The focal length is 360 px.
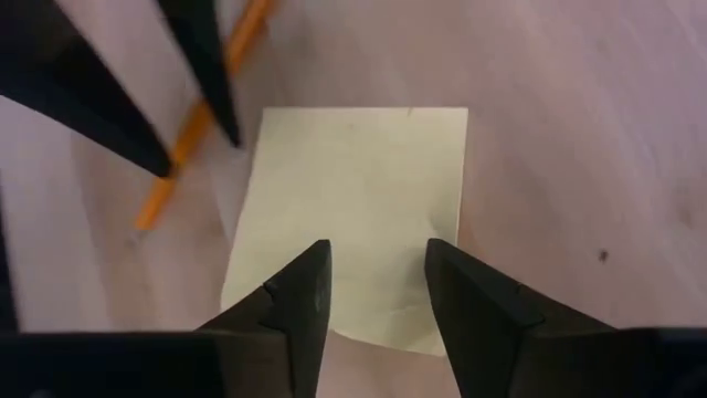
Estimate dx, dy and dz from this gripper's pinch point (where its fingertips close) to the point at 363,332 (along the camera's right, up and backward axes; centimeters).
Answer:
(-0.6, -2.6, -1.0)

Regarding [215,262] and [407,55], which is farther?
[215,262]

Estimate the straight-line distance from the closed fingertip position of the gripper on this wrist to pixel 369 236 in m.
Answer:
0.014

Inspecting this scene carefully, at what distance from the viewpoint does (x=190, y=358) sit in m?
0.036

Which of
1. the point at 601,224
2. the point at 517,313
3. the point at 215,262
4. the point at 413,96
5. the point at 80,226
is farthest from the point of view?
the point at 80,226

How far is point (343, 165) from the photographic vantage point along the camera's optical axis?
128 mm

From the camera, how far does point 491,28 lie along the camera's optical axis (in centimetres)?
11.5

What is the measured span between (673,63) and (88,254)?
0.236 meters

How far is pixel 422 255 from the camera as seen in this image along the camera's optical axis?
11.5cm

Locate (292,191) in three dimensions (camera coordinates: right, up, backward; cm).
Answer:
(-2.2, 0.3, -13.4)

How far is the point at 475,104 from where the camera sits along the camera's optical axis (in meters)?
0.115

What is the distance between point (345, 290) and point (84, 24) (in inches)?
7.72

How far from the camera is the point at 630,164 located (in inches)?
3.90

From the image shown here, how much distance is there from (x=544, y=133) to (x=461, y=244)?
4.2cm

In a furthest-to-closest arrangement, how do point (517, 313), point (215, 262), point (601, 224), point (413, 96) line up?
1. point (215, 262)
2. point (413, 96)
3. point (601, 224)
4. point (517, 313)

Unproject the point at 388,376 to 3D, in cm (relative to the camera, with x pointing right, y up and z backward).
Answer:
(1.2, -5.8, -11.8)

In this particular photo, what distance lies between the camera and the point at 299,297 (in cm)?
6.9

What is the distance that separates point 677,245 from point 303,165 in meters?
0.114

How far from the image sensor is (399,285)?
0.117 meters

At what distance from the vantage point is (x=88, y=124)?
0.110m

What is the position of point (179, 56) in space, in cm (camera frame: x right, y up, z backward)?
(-7.7, 6.4, -16.1)

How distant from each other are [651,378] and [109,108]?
14.4 centimetres

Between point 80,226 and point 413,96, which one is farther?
point 80,226

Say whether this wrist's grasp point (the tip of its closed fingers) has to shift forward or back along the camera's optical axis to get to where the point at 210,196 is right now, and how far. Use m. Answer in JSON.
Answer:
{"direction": "forward", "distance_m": 0.040}

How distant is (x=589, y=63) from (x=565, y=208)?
4.3cm

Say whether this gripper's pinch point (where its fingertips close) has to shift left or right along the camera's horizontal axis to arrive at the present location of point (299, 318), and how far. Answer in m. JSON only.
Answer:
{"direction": "left", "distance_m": 0.020}
